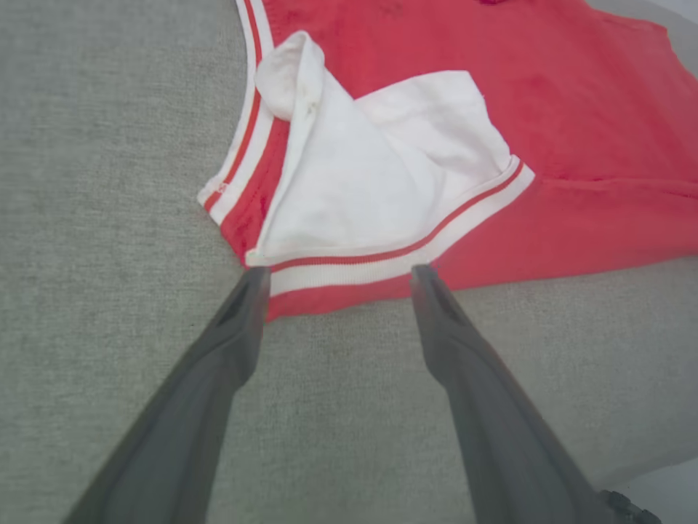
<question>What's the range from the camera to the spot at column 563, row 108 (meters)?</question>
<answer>Measured from the camera, the spot at column 563, row 108 is 0.243 meters away.</answer>
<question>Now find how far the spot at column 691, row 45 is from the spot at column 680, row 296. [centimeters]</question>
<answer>In the real scene, the spot at column 680, row 296 and the spot at column 691, row 45 are separated by 34.7 centimeters, point to point.</answer>
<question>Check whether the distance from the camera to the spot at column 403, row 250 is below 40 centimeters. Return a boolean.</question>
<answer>True</answer>
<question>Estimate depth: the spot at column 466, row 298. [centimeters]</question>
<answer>The distance between the lens and the spot at column 466, row 298 is 18.7 centimeters.</answer>
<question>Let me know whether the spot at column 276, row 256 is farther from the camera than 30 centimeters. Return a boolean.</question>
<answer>False</answer>
